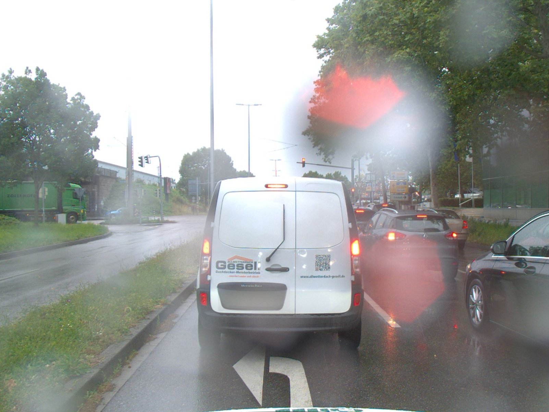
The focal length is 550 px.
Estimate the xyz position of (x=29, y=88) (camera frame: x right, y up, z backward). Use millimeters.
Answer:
(-13593, 6222, -31096)

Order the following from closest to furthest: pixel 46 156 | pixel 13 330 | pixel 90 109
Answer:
pixel 13 330 → pixel 46 156 → pixel 90 109

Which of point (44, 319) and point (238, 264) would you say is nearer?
point (238, 264)

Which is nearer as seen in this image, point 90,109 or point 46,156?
point 46,156

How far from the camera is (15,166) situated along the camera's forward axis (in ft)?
106

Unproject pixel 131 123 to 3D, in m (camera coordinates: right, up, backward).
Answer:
(-13.47, 7.44, -52.72)

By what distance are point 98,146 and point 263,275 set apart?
28.7 m

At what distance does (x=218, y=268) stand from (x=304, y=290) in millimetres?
873

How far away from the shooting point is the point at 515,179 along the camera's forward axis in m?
42.4

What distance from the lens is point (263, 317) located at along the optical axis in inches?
212

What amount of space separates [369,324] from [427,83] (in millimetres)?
14920

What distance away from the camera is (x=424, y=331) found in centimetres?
1109

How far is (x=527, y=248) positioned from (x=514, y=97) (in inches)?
525

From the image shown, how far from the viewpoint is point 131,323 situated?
20.7ft

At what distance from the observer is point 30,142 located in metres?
34.9

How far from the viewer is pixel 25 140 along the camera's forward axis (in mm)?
35293

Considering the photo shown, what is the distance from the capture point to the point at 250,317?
5.40 meters

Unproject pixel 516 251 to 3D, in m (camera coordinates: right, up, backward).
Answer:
(2.69, -0.48, -6.08)

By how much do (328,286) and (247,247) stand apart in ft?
2.88

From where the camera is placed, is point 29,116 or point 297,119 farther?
point 29,116

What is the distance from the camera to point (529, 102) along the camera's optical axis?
18.0 m

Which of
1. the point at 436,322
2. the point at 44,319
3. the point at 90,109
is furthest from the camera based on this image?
the point at 90,109

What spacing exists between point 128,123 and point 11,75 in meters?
20.8
